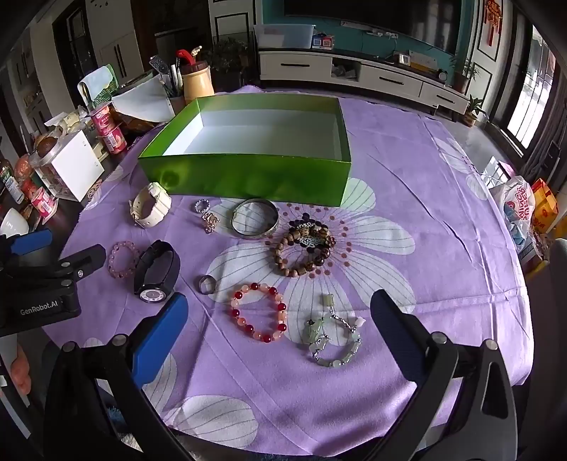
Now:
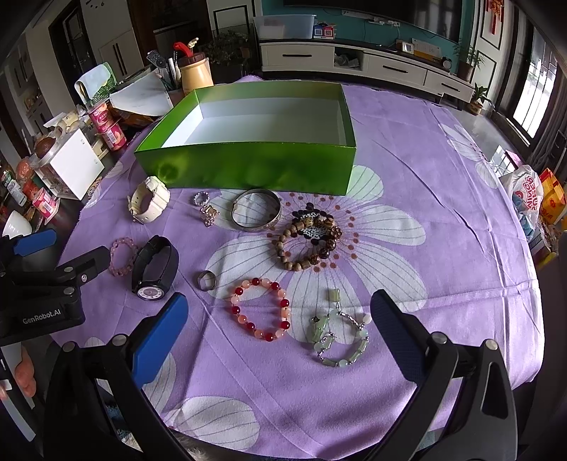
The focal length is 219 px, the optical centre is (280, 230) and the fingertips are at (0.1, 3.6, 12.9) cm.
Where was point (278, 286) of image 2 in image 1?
[275, 291]
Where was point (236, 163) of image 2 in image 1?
[235, 173]
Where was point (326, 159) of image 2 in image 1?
[322, 172]
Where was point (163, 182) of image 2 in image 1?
[164, 189]
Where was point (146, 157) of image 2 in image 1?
[148, 163]
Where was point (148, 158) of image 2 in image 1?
[150, 165]
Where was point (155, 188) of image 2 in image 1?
[158, 194]
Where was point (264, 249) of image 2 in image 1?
[263, 256]
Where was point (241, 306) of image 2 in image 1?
[240, 309]
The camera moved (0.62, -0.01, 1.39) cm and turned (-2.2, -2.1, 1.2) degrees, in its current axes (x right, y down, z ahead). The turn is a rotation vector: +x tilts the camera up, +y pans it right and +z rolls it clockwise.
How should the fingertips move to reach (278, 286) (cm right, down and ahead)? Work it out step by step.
Same point in image 1: (275, 291)
Lens distortion: small
With the camera's turn undone = (275, 291) rotated by (2.2, 2.1, -1.2) degrees = (284, 282)
Parallax in x = 284 - 278 = 6 px, too small to triangulate
Depth: about 19.9 cm
Right of the camera = (x - centre x) * depth / focal length = (278 - 280) * 19.9 / 219 = -0.2 cm
Down from the camera = (y - centre y) * depth / focal length = (286 - 230) * 19.9 / 219 = 5.1 cm
From the fingertips = (right, down, depth) - fingertips = (-0.2, 5.1, 19.9) - (0.1, 3.6, 12.9) = (-0.3, 1.5, 7.0) cm
Between the fingers? no
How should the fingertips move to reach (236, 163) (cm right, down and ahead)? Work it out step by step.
Same point in image 1: (235, 173)
Lens distortion: small
With the camera's turn undone = (235, 173) rotated by (2.2, 2.1, -1.2) degrees = (242, 165)
Parallax in x = 242 - 236 = 6 px, too small to triangulate
Depth: about 23.4 cm
Right of the camera: about -5.0 cm
Down from the camera: about -7.5 cm
From the fingertips = (right, down, depth) - fingertips = (-5.0, -7.5, 23.4) - (0.1, 3.6, 12.9) = (-5.1, -11.1, 10.5) cm
Between the fingers? no
